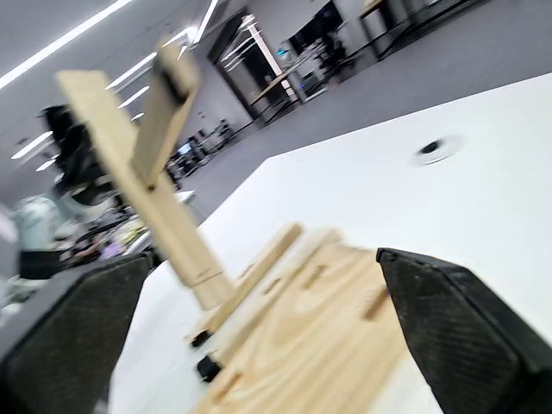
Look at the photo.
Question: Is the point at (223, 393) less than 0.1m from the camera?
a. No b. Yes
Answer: a

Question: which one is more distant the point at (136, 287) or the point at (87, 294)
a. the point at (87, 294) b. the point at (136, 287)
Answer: b

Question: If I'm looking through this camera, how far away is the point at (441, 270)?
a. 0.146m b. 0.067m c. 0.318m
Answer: b

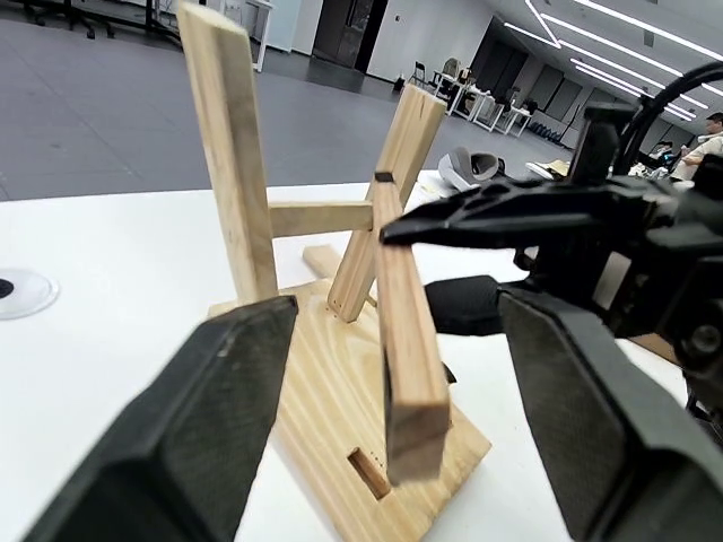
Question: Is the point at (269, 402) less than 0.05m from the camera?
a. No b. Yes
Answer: a

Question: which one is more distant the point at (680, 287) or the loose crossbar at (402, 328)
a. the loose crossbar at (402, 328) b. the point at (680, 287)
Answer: b

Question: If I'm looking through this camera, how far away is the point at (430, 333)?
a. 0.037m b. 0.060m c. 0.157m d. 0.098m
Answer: d

